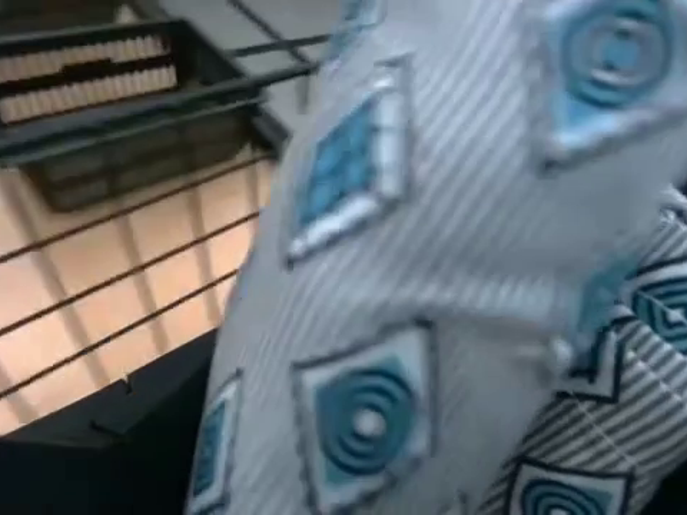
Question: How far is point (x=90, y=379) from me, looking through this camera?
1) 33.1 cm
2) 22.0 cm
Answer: 2

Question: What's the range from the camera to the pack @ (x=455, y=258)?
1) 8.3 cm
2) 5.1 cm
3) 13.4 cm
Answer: 2

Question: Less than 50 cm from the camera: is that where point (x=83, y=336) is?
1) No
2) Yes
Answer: 2

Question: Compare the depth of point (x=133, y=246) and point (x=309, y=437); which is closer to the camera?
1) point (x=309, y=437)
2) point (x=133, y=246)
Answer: 1

